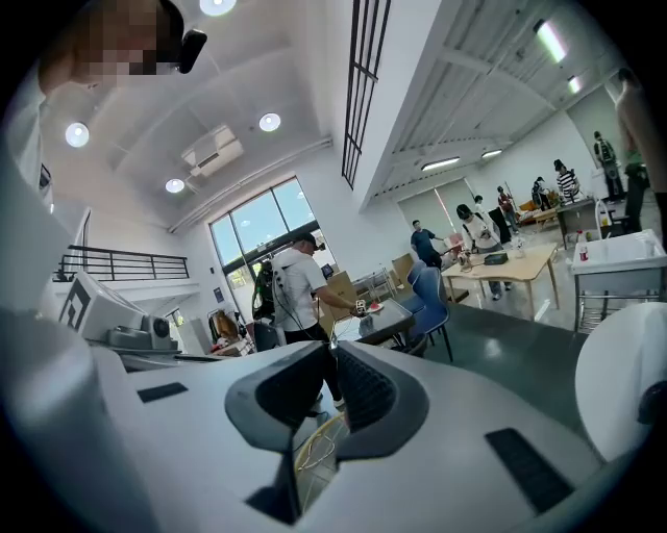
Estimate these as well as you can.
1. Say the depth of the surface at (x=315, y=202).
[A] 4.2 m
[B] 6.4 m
[A]
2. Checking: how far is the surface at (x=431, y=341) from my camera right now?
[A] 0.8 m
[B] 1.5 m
[B]
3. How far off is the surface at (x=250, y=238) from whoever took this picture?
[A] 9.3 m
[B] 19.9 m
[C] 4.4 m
[C]
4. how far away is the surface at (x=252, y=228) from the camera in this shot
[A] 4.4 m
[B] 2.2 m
[A]
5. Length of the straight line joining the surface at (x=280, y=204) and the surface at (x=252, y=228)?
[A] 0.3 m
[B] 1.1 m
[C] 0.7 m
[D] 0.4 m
[B]
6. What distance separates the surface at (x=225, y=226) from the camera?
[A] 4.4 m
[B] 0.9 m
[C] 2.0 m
[A]
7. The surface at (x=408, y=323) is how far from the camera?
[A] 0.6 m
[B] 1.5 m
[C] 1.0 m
[C]
